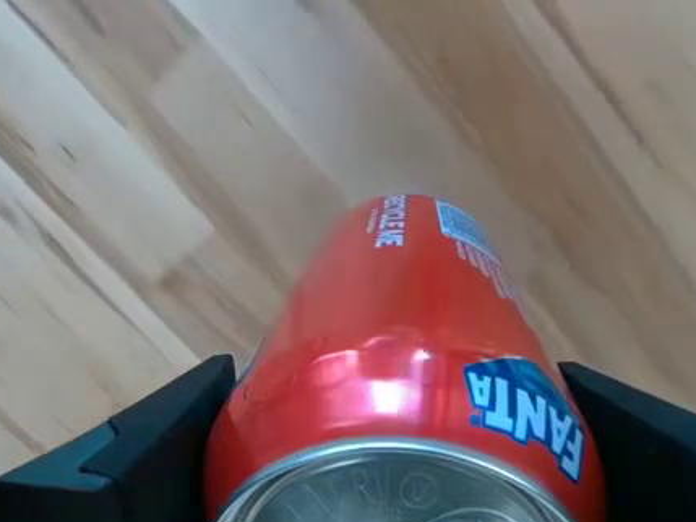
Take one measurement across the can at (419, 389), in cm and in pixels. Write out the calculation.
True span ≈ 5.1 cm
Endpoints: (236, 389), (567, 389)
Span in the image = 567 - 236 = 331 px
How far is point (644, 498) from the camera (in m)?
0.079
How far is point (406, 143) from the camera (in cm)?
18.3
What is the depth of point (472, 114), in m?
0.178
